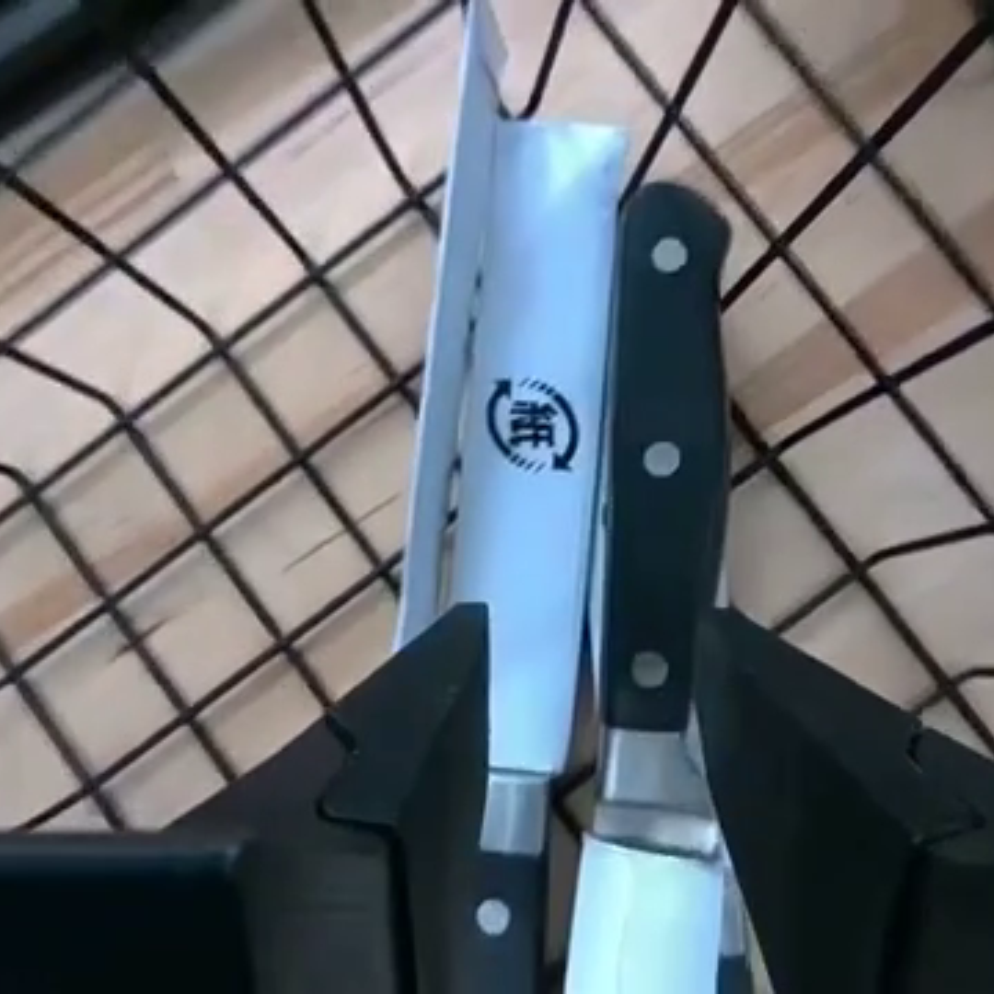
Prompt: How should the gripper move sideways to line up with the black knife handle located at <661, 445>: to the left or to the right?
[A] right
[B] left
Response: A

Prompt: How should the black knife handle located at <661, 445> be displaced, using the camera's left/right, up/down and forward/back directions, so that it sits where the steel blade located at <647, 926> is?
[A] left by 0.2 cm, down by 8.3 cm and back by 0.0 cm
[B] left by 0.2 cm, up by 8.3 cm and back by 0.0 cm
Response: A

